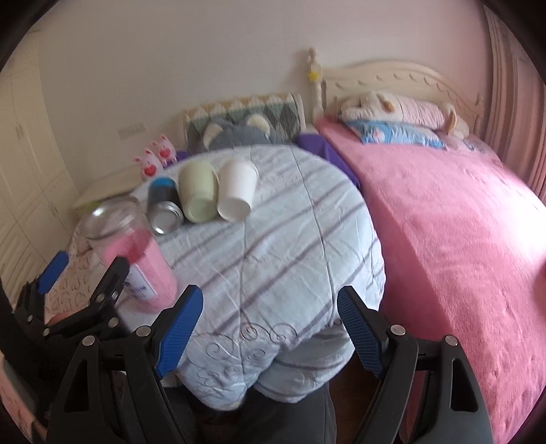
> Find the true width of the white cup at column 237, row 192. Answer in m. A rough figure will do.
0.06 m
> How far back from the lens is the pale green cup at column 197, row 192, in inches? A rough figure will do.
12 in
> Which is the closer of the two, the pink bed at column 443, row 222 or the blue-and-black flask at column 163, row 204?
the blue-and-black flask
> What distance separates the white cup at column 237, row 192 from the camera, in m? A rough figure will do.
0.32 m
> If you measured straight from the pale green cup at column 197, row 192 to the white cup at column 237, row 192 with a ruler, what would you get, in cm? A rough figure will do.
6 cm
